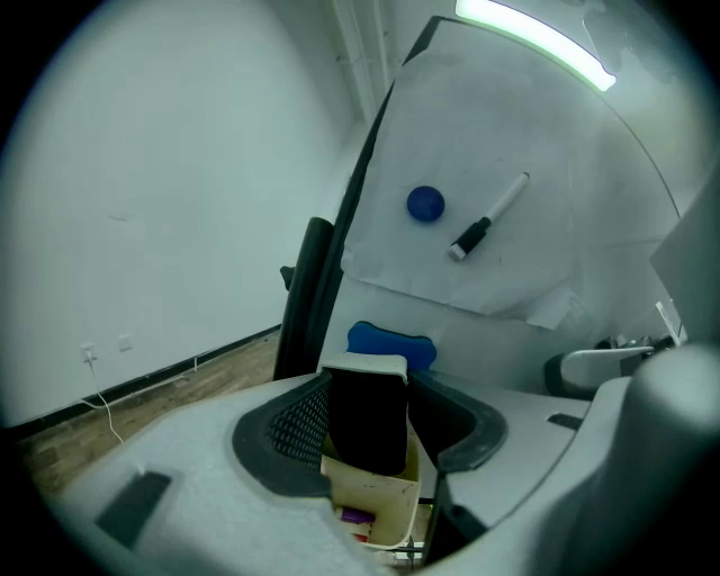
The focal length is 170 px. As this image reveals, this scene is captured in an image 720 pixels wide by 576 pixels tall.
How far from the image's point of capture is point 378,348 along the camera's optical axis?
0.428 feet

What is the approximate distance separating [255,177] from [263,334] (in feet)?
5.017

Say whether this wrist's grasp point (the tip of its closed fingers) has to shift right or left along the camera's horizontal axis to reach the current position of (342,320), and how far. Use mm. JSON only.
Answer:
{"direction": "left", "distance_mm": 26}

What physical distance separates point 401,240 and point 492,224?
0.081m

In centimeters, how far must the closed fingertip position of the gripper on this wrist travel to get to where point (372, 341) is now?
2.4

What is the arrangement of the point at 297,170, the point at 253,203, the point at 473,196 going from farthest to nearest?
the point at 297,170
the point at 253,203
the point at 473,196

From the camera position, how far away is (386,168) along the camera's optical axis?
0.125m

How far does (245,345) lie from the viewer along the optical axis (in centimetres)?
147.9

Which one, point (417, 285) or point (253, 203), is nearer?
point (417, 285)

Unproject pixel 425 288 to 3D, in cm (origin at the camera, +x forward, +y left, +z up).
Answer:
(12.8, -4.9, 0.0)

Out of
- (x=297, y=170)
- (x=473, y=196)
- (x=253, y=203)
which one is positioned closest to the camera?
(x=473, y=196)

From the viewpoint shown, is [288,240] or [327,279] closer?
[327,279]

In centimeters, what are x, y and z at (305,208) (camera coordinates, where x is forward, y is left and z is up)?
(161.9, 59.9, 82.5)

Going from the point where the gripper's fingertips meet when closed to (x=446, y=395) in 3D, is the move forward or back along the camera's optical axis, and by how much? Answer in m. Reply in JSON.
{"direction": "back", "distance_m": 0.049}

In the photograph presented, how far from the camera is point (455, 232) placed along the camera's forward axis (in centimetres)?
12.2

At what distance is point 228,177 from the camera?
0.858 metres

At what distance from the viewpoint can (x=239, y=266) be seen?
118.6cm

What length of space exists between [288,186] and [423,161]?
1633mm

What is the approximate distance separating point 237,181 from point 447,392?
1.502 m

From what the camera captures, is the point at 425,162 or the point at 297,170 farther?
the point at 297,170

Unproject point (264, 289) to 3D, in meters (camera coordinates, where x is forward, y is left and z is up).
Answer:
(1.494, 0.940, -0.015)

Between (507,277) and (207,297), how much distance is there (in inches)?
61.74

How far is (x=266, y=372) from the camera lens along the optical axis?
125.4 cm

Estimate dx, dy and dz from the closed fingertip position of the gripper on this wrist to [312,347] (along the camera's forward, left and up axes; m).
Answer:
(0.036, 0.054, 0.000)

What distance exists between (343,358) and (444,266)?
10.0 cm

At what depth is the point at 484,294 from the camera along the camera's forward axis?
0.119m

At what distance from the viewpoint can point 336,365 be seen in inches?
3.62
